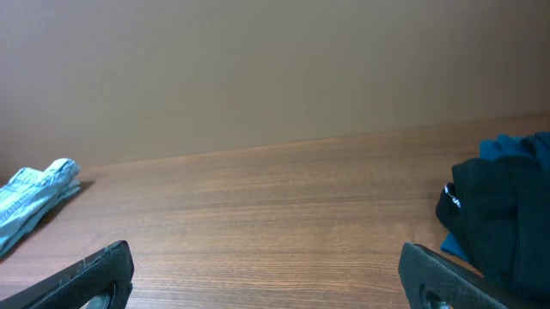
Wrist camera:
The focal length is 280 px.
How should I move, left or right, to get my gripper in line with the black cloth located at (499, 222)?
Right
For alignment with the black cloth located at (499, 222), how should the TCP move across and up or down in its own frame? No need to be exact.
Right: 23 cm, down: 11 cm
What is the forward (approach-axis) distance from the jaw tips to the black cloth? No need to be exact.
~16 cm
